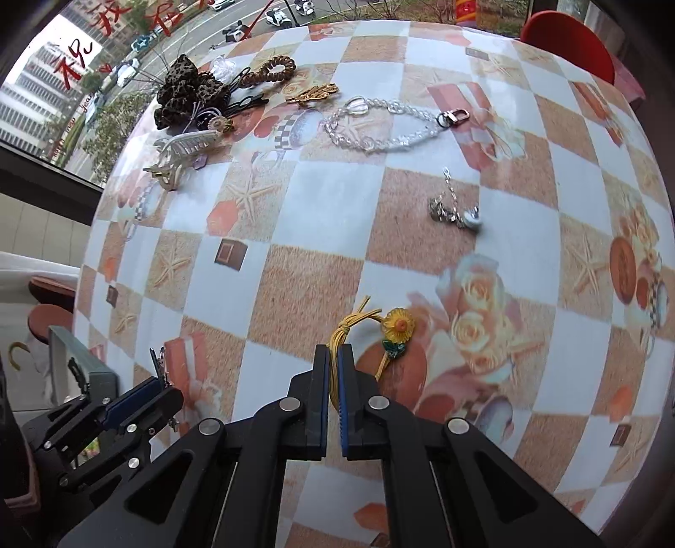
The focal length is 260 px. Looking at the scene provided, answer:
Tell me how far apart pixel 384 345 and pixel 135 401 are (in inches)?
6.73

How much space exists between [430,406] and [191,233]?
216 millimetres

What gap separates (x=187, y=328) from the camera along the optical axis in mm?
180

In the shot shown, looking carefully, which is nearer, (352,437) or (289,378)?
(352,437)

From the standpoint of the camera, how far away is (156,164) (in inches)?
7.58

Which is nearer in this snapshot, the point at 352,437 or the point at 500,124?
the point at 352,437

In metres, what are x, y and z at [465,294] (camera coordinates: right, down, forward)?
(0.077, 0.004, 0.134)

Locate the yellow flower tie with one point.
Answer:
(358, 327)

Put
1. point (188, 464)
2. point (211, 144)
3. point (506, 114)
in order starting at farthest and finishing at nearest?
point (211, 144)
point (506, 114)
point (188, 464)

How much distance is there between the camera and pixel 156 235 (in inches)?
8.08

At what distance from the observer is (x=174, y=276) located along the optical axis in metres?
0.19

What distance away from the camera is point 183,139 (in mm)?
185

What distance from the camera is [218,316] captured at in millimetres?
173

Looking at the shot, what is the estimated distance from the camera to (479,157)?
14.1 centimetres

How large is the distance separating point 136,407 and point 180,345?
0.215ft

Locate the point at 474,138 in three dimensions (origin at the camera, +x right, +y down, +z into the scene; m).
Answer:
(0.104, -0.108, 0.144)

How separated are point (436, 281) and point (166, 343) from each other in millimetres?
210

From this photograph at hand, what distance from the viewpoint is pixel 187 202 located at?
19.9 centimetres
